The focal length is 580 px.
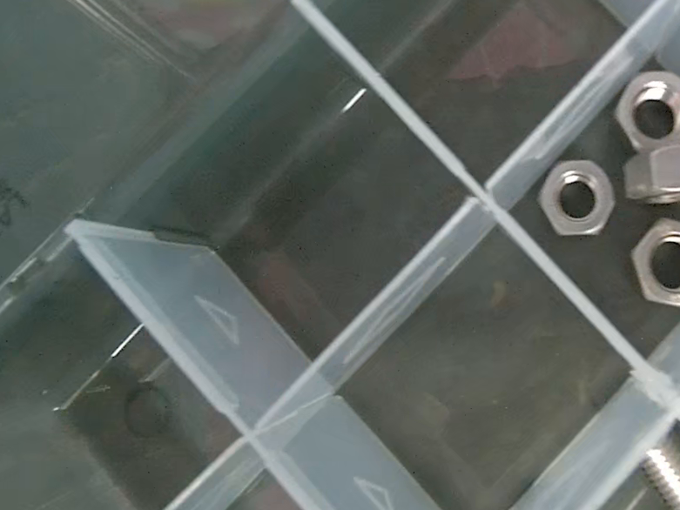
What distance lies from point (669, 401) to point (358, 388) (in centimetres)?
10.2

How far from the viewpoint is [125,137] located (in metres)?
0.229

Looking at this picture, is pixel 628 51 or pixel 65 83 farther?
pixel 65 83

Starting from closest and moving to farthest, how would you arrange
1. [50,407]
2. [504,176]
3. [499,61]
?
[504,176], [499,61], [50,407]

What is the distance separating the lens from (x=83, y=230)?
0.164m

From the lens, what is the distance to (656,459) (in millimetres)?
147

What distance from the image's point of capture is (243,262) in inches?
8.26

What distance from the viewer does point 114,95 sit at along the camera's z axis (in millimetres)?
232

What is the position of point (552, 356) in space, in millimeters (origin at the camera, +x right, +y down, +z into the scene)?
(66, 30, 175)

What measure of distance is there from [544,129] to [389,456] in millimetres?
109

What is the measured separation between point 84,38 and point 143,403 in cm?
11.8

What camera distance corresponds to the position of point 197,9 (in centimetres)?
22.4

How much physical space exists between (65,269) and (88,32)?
9.6 centimetres

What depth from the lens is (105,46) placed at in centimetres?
23.4

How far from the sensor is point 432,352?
188 millimetres

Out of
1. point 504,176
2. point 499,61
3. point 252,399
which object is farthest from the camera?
point 499,61

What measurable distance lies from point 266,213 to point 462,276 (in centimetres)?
6.7

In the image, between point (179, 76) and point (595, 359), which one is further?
point (179, 76)

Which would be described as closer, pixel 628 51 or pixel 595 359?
pixel 628 51

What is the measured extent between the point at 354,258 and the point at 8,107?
5.13 inches

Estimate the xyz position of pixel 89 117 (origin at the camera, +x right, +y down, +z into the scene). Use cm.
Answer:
(-7.8, -4.4, 23.4)

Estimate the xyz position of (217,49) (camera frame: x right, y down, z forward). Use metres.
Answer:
(-0.038, -0.066, 0.221)

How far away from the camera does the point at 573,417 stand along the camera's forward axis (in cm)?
17.1
